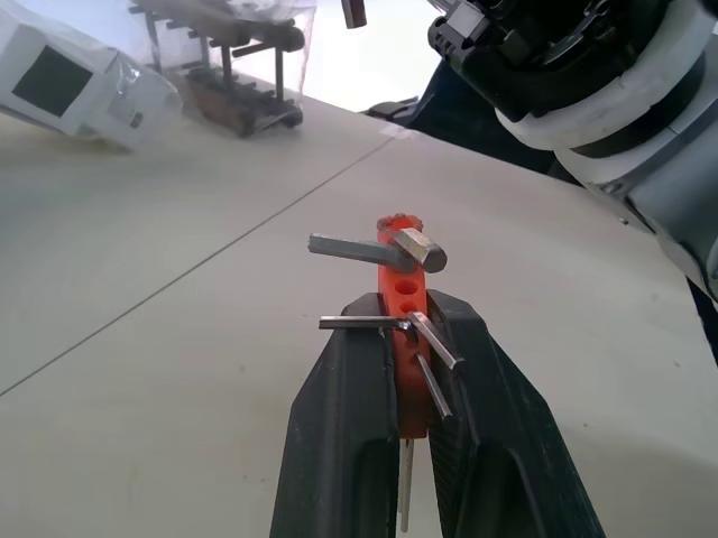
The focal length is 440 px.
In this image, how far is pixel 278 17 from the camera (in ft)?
1.60

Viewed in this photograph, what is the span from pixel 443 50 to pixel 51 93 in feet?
1.16

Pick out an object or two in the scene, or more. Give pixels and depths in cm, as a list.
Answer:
- orange-red hex key holder [402, 294]: 9.0 cm

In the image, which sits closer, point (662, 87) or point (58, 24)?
point (662, 87)

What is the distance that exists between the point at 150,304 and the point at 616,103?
26.6cm

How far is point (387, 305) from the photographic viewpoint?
86 millimetres

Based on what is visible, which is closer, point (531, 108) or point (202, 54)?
point (531, 108)

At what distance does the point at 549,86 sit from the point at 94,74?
382mm

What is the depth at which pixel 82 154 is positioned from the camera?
16.21 inches

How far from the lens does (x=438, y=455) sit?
73mm

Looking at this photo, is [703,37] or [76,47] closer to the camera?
[703,37]

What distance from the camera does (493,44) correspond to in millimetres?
124

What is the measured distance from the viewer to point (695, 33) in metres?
0.12

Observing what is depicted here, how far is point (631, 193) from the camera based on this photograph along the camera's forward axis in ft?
0.53

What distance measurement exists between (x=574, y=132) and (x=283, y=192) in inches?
13.11

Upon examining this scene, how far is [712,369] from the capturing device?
342 millimetres

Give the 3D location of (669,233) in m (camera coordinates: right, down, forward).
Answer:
(0.117, -0.015, 0.164)

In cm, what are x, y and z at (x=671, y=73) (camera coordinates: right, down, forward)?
(8.6, -5.5, 12.0)
